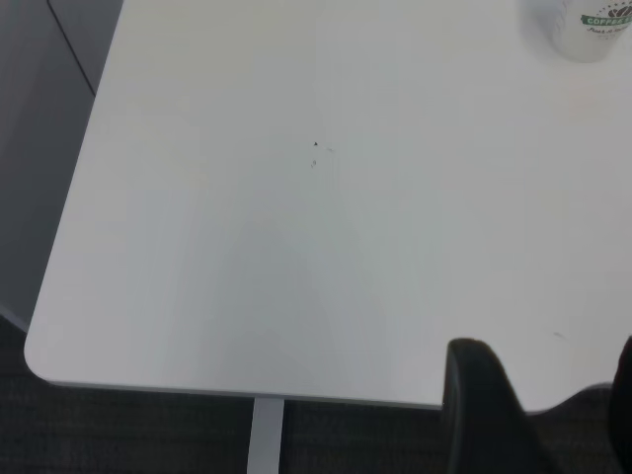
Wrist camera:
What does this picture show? A mostly bare white tabletop seen from above, with part of a paper coffee cup in the top right corner and black gripper fingers at the bottom right.
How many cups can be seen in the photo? Just one
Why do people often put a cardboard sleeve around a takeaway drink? It helps protect their hands from the heat of the drink.
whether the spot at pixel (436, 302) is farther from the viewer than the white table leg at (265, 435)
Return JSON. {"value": false}
